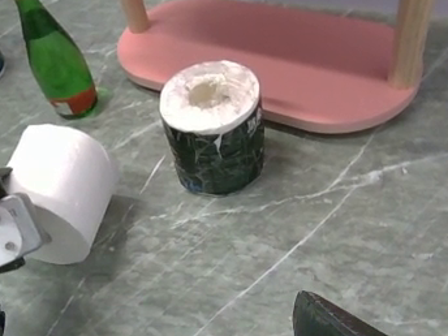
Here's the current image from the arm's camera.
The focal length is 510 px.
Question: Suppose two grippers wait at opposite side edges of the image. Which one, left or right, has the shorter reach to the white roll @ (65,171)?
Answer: left

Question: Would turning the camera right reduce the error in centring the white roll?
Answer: no

